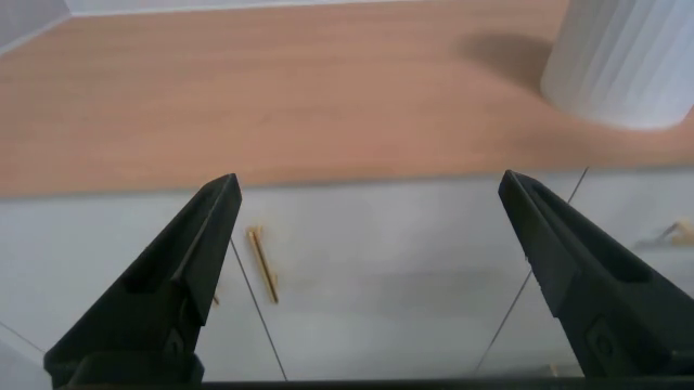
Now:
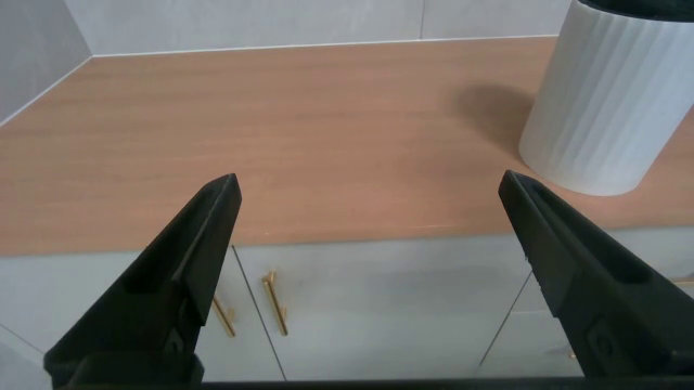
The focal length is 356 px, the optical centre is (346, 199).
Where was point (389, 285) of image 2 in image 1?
[394, 242]
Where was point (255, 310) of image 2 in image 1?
[242, 273]
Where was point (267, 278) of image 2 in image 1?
[252, 230]
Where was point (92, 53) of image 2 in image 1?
[70, 10]
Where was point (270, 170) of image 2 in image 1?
[257, 110]
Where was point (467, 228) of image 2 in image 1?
[486, 162]
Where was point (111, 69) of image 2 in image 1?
[91, 26]
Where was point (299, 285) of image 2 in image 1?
[291, 240]
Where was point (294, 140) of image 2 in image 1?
[286, 83]
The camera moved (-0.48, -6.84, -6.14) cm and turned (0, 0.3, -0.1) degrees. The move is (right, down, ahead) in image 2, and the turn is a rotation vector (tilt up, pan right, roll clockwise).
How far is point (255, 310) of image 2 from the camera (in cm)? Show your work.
In image 1: (242, 273)
Lens distortion: small
Without the rotation = (242, 273) rotated by (0, -0.3, 0.1) degrees = (240, 273)
Parallax in y = 273 - 310 = -37 px
Pixels from centre = 273 - 199 = 74 px
Depth = (focal length × move down - pixels from centre × move ahead) / parallax = (356 × (-6.84) - 74 × (-6.14)) / (-37) = (-2435.04 - (-454.36)) / (-37) = -1980.68 / (-37) = 53.5 cm
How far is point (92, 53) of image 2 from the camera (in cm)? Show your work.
In image 1: (70, 10)
Lens distortion: small
Without the rotation = (70, 10) rotated by (0, -0.3, 0.1) degrees = (67, 9)
Parallax in y = 9 - 53 = -44 px
Pixels from centre = 9 - 199 = -190 px
Depth = (focal length × move down - pixels from centre × move ahead) / parallax = (356 × (-6.84) - (-190) × (-6.14)) / (-44) = (-2435.04 - 1166.6) / (-44) = -3601.64 / (-44) = 81.9 cm
